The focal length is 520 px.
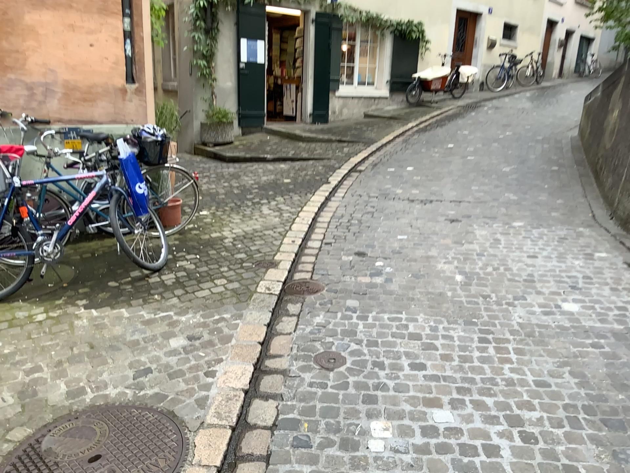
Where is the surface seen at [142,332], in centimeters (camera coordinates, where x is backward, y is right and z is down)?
(-309, -99, 57)

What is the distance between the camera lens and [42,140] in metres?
4.15

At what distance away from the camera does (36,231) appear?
3648 millimetres

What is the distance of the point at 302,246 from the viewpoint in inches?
180

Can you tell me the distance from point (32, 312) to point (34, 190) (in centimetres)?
88

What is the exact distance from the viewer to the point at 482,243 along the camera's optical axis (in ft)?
15.3

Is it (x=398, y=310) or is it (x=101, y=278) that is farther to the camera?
(x=101, y=278)

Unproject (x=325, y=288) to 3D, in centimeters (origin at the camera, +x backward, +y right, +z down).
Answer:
(-379, 11, 37)

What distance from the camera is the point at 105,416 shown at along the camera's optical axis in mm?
2359

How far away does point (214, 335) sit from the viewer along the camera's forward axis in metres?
3.04

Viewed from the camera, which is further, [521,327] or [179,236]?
[179,236]

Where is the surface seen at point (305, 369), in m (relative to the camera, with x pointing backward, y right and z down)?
(-2.77, -0.02, 0.70)

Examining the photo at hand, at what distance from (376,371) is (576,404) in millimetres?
950

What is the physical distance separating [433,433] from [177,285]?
7.06ft

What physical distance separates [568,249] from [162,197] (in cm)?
359

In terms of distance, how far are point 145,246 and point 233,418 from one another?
2530mm

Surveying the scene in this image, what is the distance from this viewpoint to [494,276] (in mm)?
3986

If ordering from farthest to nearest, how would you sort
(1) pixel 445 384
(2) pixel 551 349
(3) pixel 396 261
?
(3) pixel 396 261
(2) pixel 551 349
(1) pixel 445 384

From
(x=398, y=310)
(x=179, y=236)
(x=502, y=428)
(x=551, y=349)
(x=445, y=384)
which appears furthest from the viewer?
(x=179, y=236)

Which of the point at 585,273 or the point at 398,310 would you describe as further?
the point at 585,273

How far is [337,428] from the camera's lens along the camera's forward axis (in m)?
2.31

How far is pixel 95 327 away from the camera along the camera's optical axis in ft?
10.4

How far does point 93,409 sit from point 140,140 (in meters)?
2.42
